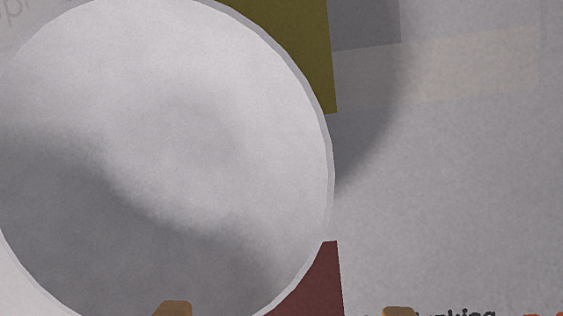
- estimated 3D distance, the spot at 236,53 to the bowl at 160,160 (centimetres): 7.1
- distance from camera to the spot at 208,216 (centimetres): 18.7
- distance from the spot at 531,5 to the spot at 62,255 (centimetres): 26.4
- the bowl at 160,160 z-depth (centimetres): 18.3
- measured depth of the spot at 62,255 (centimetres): 17.5
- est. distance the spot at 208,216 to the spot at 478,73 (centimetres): 15.8
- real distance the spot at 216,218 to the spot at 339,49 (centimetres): 11.0
